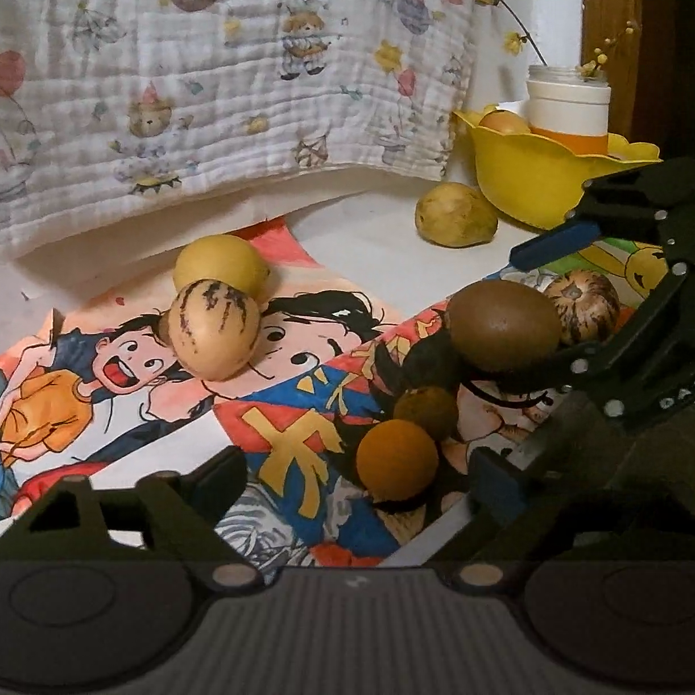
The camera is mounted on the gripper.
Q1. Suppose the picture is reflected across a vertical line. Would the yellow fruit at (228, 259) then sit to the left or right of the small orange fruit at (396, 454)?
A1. right

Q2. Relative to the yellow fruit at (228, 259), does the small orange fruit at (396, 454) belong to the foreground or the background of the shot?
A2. the foreground

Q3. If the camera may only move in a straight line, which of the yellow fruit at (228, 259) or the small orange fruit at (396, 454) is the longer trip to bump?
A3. the yellow fruit

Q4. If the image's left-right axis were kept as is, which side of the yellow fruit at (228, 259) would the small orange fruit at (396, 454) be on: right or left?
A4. right

